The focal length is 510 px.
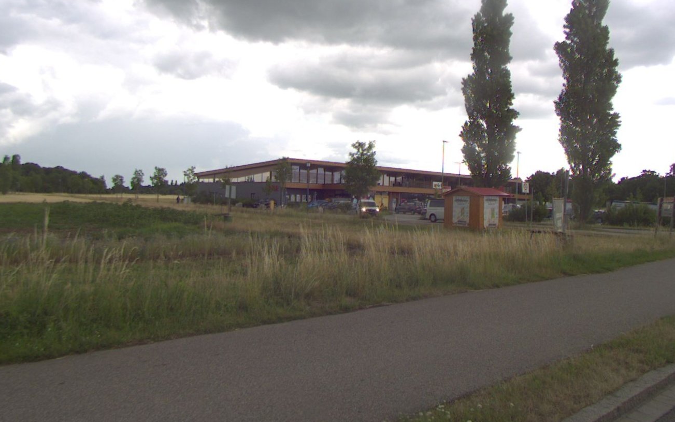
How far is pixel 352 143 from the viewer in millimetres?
48858

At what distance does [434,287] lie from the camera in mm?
8692

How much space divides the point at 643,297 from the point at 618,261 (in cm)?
562

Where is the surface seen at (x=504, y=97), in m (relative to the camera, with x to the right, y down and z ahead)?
(11.83, -7.70, 36.51)

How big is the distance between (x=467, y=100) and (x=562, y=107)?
24.8 ft

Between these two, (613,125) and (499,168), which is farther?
(499,168)

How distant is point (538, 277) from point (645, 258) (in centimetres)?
576

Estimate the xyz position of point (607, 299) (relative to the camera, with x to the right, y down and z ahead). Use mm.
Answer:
(4163, 1320, 7992)

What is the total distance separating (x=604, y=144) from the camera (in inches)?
1227

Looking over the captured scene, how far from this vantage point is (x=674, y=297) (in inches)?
323

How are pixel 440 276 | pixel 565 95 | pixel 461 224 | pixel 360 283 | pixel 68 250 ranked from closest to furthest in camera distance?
pixel 360 283 → pixel 440 276 → pixel 68 250 → pixel 461 224 → pixel 565 95

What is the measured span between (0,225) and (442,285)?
27006mm

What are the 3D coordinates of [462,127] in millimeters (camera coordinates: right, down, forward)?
(9290, -5918, 38027)

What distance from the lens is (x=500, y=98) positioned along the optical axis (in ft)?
120

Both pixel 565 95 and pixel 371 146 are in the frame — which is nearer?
pixel 565 95

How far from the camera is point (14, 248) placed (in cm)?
1322

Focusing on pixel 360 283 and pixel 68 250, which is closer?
pixel 360 283

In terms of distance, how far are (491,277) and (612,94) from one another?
82.9 ft

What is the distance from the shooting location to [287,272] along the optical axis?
25.7 feet

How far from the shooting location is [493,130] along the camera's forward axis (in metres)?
36.5

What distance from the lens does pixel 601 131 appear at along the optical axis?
1195 inches

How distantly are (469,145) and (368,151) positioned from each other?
12543 millimetres

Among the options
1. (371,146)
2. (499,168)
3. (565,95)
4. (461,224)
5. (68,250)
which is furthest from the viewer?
(371,146)
